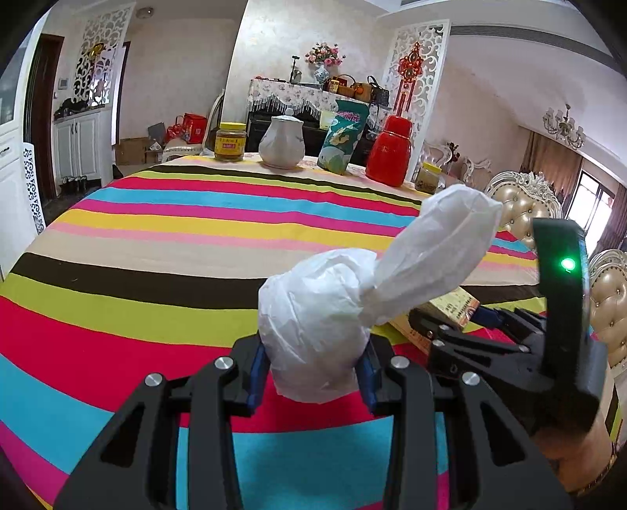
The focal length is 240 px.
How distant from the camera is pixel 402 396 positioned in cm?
6.1

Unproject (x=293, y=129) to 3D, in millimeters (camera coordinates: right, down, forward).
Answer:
(-54, -352, 595)

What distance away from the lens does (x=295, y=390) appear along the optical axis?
9.3 centimetres

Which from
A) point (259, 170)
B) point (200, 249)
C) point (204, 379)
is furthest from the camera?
point (259, 170)

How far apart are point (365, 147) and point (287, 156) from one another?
2404mm

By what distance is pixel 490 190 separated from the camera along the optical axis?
46.40 inches

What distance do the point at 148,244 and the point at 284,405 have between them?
25.6cm

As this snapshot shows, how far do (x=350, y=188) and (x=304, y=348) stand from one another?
592 mm

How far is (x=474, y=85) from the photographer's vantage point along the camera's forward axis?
2616 millimetres

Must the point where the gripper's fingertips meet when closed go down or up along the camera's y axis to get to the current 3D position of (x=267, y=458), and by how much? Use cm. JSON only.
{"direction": "down", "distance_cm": 9.4}

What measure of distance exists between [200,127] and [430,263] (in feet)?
10.157

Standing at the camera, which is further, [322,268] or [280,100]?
[280,100]

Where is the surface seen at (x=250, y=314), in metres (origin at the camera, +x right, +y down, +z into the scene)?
(-0.058, 0.053, 0.216)

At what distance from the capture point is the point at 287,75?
2129 millimetres

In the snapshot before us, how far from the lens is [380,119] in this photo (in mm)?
2485

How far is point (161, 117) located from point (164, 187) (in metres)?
3.439

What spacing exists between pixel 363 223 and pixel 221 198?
27.1 cm

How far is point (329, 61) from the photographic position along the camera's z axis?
204.6 cm

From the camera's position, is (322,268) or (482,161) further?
(482,161)

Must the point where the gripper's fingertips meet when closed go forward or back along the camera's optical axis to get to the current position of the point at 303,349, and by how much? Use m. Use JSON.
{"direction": "back", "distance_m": 0.046}

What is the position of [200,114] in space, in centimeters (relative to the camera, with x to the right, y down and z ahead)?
(-155.7, -198.4, 264.2)

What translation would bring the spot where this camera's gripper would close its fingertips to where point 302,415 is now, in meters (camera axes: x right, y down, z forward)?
(-0.007, 0.077, 0.016)

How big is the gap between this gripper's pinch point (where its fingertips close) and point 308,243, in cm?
22.4

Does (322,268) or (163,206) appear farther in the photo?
(163,206)

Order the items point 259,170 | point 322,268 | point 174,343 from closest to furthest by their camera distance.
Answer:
point 322,268 < point 174,343 < point 259,170

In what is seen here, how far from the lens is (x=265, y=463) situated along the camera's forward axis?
4.38 inches

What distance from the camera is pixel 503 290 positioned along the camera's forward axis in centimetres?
36.5
